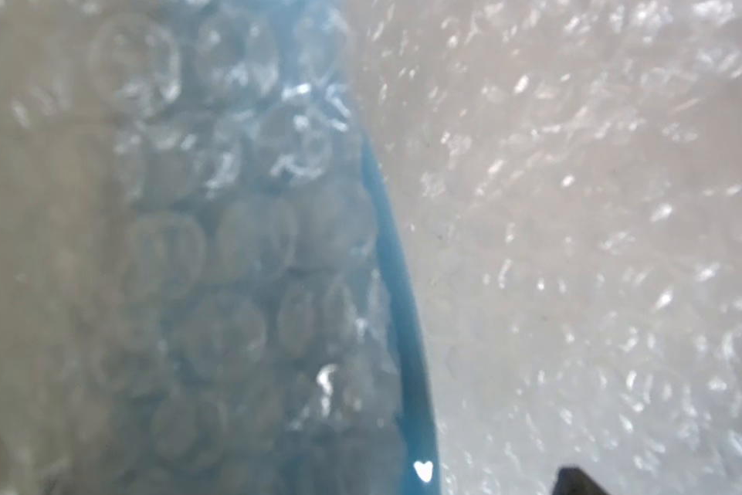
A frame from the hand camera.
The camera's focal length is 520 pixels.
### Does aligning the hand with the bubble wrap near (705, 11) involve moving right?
Yes

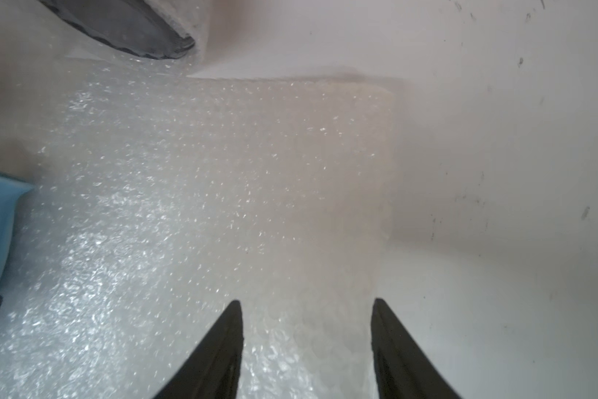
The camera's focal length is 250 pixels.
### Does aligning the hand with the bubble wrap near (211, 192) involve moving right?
No

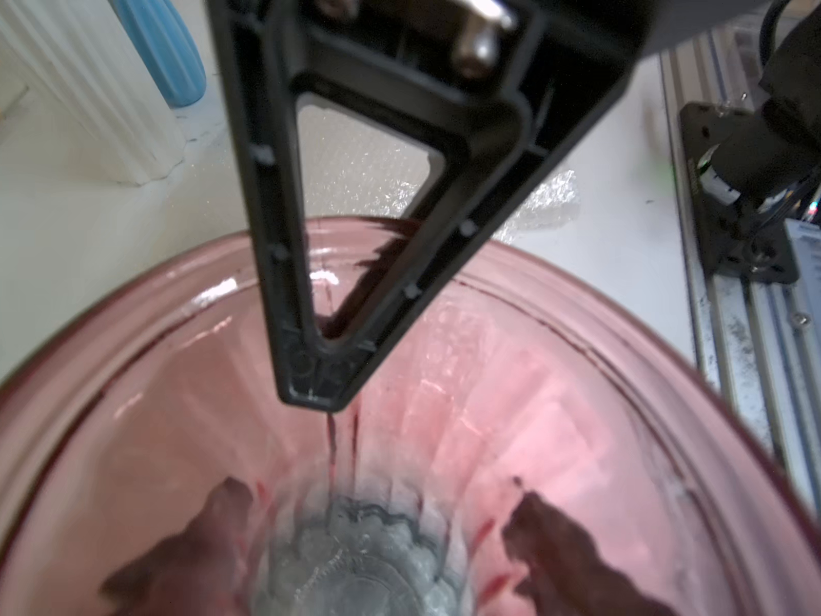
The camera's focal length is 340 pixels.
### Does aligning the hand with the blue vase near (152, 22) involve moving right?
No

